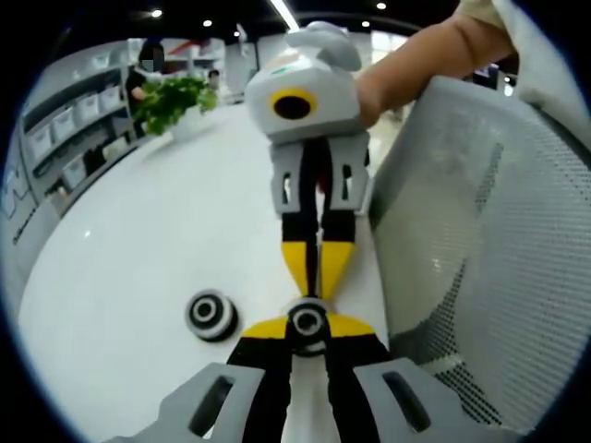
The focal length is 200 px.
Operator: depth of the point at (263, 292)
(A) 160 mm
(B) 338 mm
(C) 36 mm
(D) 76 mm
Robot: A
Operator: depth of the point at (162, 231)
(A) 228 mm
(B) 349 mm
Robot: A
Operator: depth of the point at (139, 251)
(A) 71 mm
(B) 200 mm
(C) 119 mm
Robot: B
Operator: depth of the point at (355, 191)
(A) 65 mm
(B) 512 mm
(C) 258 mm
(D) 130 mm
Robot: D
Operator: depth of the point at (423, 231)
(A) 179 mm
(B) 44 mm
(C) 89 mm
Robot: A
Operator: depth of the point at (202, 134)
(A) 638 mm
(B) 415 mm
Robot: A
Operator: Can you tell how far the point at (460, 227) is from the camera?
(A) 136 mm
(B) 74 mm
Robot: A
